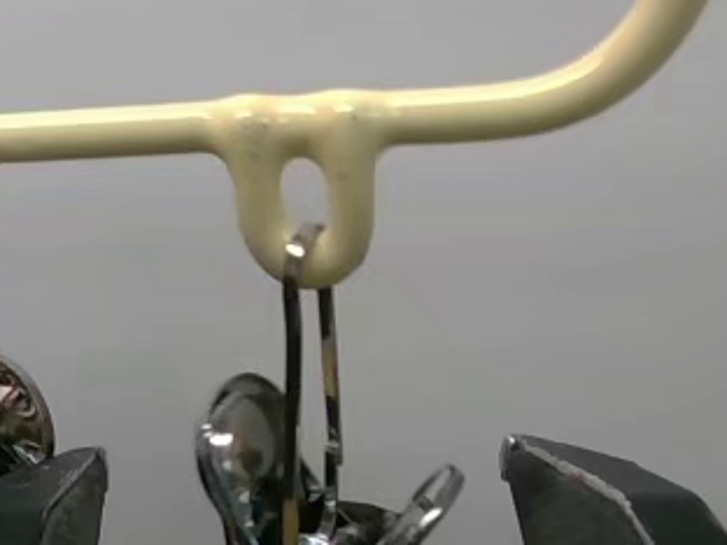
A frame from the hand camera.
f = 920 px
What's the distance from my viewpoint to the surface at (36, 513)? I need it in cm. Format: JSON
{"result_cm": 7.6}
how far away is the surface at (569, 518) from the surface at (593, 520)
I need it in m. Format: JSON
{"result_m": 0.006}
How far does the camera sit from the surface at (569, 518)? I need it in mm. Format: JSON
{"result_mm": 91}
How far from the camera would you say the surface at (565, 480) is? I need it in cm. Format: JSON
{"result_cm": 9.3}
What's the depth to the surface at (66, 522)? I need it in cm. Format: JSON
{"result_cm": 8.0}
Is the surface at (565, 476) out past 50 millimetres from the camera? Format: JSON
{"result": true}
